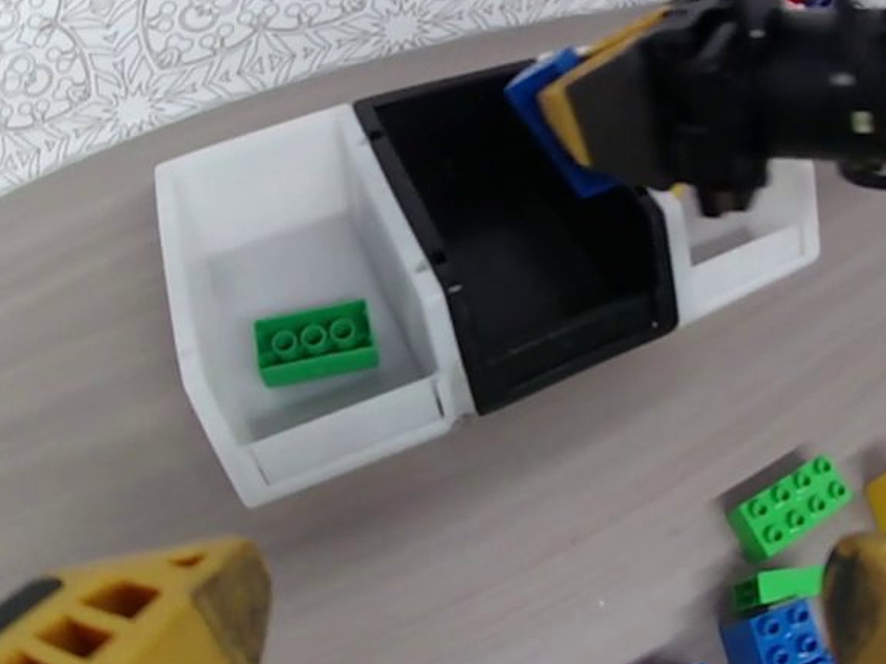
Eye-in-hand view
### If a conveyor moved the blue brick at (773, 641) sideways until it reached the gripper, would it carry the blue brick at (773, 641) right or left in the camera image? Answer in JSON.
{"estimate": "left"}

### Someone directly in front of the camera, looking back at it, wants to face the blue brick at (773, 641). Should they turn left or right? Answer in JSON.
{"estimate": "left"}

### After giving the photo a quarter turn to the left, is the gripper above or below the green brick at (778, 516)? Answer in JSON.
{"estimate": "below"}

